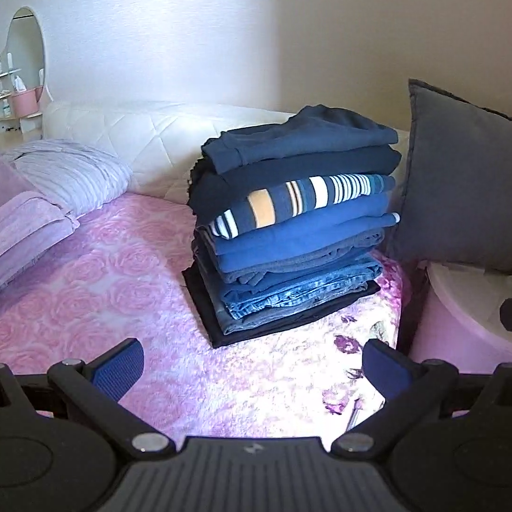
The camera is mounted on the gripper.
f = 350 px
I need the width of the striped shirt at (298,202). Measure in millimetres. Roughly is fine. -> Width-wise, the striped shirt at (298,202) comes in at 50 mm.
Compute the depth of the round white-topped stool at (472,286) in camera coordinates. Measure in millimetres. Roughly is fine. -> The round white-topped stool at (472,286) is at a depth of 762 mm.
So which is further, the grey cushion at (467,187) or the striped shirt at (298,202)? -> From the camera's viewpoint, the farther of the grey cushion at (467,187) and the striped shirt at (298,202) is the grey cushion.
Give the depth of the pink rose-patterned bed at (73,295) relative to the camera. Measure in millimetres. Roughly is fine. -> The distance from the camera to the pink rose-patterned bed at (73,295) is 765 mm.
